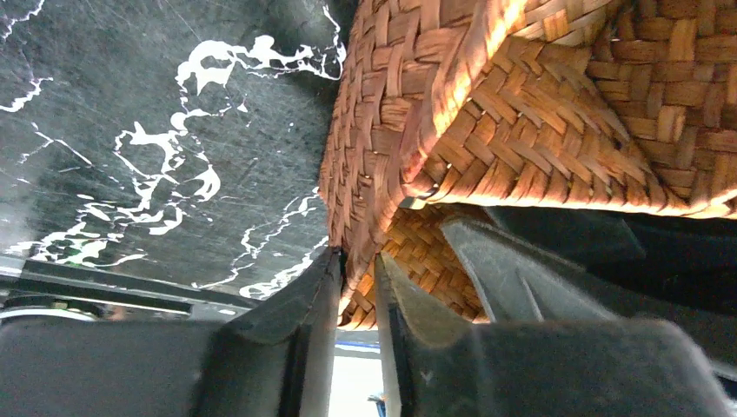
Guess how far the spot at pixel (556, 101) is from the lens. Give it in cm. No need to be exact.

12

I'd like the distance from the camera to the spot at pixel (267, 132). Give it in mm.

173

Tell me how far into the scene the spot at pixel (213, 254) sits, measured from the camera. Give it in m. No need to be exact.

0.26

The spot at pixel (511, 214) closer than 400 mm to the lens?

Yes.

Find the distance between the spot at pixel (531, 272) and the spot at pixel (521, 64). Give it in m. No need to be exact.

0.07

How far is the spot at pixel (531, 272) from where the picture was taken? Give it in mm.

141

